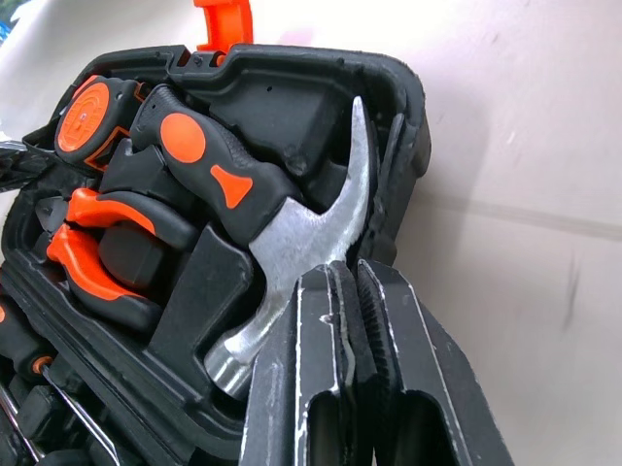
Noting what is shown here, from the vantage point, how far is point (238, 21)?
18.3cm

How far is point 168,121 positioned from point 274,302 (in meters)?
0.09

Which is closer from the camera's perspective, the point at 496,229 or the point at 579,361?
the point at 579,361

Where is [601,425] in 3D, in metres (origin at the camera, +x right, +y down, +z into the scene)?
(0.072, 0.048, 0.094)

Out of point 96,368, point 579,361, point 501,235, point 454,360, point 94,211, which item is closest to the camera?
point 454,360

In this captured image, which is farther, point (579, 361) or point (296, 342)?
point (579, 361)

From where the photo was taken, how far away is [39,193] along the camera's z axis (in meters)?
0.24

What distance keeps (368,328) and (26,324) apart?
199mm

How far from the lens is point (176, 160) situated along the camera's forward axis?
0.15m

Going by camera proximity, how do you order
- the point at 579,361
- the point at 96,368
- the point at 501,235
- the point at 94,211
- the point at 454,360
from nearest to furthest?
the point at 454,360 → the point at 579,361 → the point at 501,235 → the point at 96,368 → the point at 94,211

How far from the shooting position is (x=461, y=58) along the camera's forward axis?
147 mm

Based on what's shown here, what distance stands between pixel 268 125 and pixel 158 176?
55 millimetres

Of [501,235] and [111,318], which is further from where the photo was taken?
[111,318]

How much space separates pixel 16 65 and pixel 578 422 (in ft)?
1.95

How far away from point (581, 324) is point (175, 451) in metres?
0.13

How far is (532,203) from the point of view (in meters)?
0.12

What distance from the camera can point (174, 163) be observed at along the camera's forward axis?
153 millimetres

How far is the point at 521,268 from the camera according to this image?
0.11 meters

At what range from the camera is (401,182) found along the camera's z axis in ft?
0.35

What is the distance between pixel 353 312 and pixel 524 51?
0.12 metres

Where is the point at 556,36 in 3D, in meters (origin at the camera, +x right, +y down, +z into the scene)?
(0.087, -0.069, 0.133)

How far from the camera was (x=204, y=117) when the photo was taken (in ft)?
0.48

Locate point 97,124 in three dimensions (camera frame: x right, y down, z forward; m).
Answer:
(-0.111, -0.057, 0.201)
